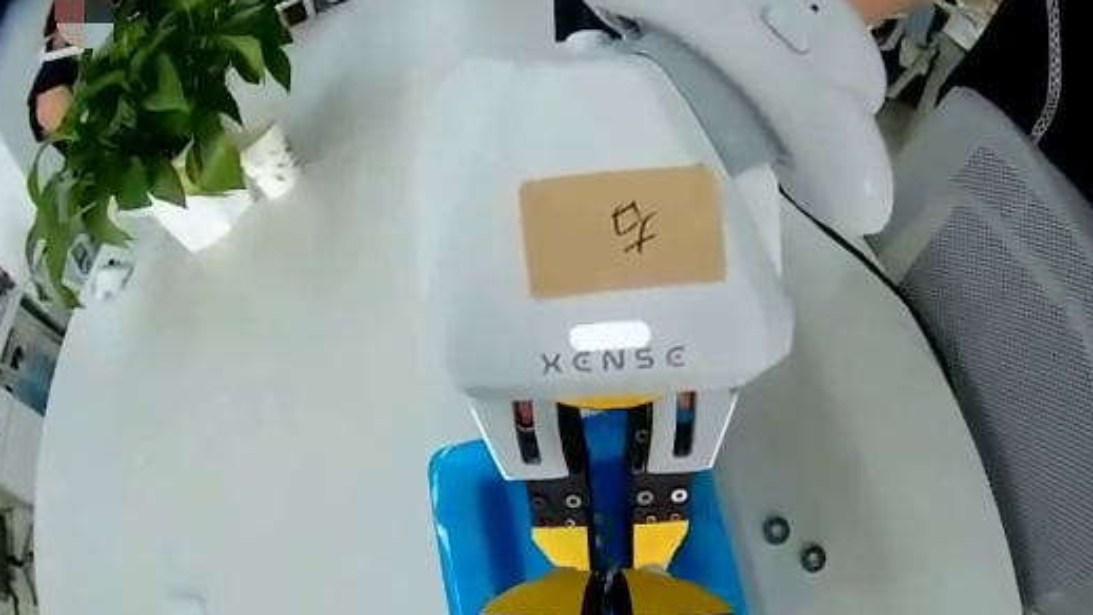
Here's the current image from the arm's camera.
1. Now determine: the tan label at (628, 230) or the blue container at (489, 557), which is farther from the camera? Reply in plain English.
From the camera's viewpoint, the farther of the tan label at (628, 230) and the blue container at (489, 557) is the blue container.
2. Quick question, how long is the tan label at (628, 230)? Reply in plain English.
Measured along its longest side, the tan label at (628, 230) is about 2.5 cm.
